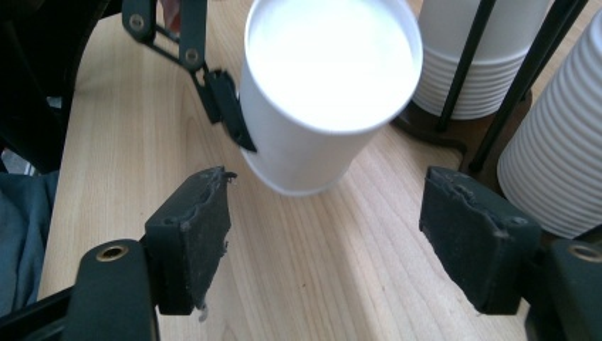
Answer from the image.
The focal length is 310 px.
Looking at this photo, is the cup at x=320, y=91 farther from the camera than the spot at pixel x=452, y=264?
Yep
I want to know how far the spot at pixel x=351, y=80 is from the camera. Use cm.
Estimated at 11.8 cm.
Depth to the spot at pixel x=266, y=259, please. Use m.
The spot at pixel x=266, y=259 sits about 0.201 m away.
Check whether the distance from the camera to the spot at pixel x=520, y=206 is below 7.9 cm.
Nope
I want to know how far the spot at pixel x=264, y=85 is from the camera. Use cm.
Its depth is about 11.4 cm.
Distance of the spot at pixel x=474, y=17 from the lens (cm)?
Depth: 15.3 cm.
